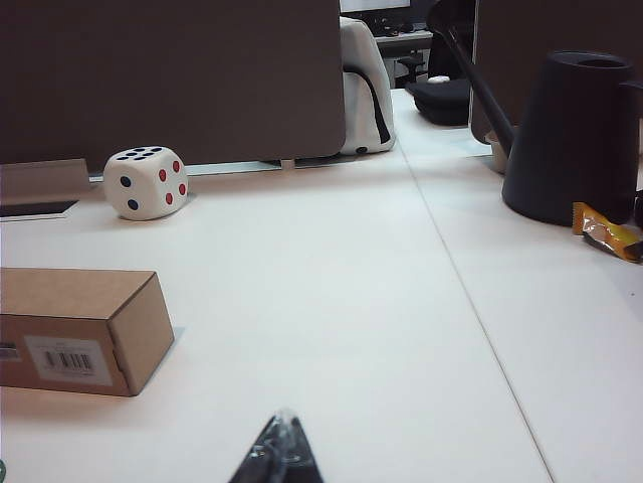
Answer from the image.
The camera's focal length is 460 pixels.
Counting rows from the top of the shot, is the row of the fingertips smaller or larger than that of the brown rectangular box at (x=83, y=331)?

larger

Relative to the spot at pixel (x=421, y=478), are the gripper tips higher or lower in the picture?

higher

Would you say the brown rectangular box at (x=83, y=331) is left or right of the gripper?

left

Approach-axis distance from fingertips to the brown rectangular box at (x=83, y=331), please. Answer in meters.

0.17 meters

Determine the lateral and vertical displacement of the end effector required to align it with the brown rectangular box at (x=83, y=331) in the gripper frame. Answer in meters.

left by 0.16 meters, then down by 0.13 meters

